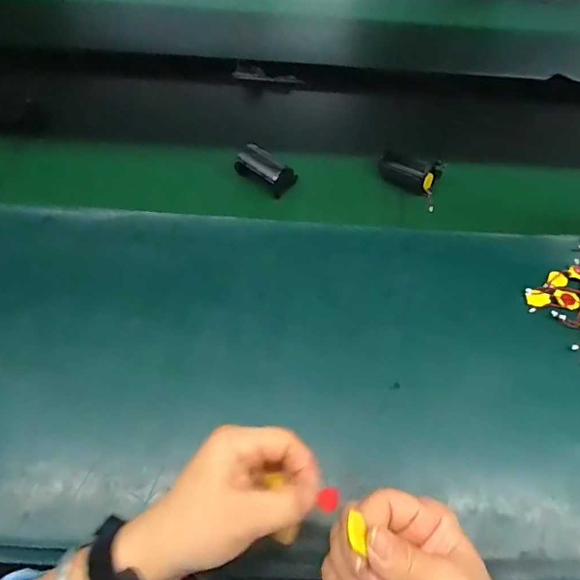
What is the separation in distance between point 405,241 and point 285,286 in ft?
0.51

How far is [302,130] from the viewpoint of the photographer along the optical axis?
0.77 m

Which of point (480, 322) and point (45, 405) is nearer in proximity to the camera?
point (45, 405)

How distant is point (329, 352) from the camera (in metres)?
0.45

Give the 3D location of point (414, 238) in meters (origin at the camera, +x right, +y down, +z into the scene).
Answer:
(0.148, -0.061, 0.523)

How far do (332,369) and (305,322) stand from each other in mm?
56

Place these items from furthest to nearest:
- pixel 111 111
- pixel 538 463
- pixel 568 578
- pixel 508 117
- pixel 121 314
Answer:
pixel 111 111, pixel 508 117, pixel 121 314, pixel 538 463, pixel 568 578

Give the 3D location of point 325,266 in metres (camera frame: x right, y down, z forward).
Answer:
(0.039, -0.025, 0.487)

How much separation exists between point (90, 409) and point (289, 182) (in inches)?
13.57

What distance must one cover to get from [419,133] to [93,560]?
762 mm

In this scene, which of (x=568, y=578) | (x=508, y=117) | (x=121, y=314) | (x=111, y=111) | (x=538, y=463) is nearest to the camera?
(x=568, y=578)

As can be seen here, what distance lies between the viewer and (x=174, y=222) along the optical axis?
51.6cm

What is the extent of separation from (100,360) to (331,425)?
0.769 feet

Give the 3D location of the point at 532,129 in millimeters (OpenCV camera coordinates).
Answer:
(398, -264, 720)

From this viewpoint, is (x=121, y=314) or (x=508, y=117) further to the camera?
(x=508, y=117)

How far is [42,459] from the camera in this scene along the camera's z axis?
0.39 metres

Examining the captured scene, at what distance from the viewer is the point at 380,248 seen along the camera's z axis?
1.675 ft

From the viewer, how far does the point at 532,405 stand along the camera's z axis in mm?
424

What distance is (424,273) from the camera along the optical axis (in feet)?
1.64

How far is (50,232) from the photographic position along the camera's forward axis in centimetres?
49.8

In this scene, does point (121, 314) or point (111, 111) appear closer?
point (121, 314)

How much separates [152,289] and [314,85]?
1.496 ft

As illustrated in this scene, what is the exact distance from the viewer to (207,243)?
510 millimetres
